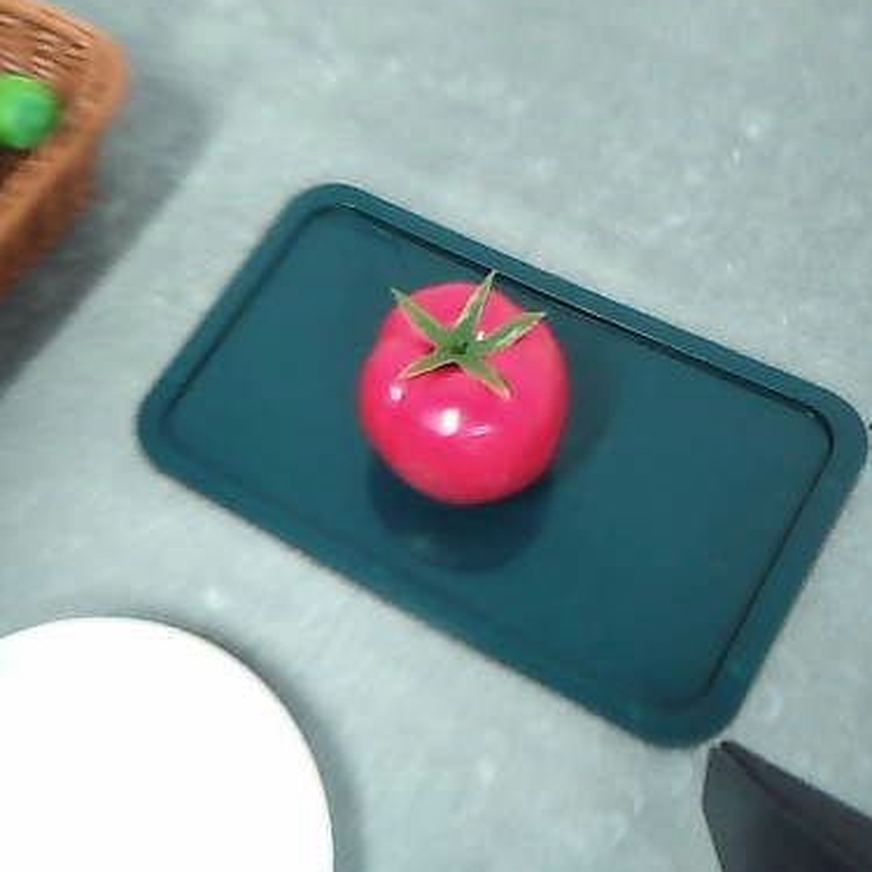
distance from fingertips to the dark tray located at (672, 556)? Roughly is fine. Answer in a sentence. The distance separating the dark tray located at (672, 556) from the fingertips is 31 centimeters.
Give the fingertip-relative position of the white plate located at (115, 866), gripper frame. Roughly is fine. Answer in a sentence. Along the gripper's own axes, the white plate located at (115, 866) is offset from the fingertips by 7 centimeters to the left, 18 centimeters down and 21 centimeters forward.
If you want to line up with the glossy red tomato located at (462, 390), is it a left or a right move? Answer in a sentence. Aligning the TCP with the glossy red tomato located at (462, 390) requires a shift to the right.
Estimate how much forward motion is left before the fingertips draw level with the glossy red tomato located at (462, 390). Roughly is fine. Answer in a sentence. The glossy red tomato located at (462, 390) lies ahead of the gripper tips, along the gripper axis, by 26 centimeters.
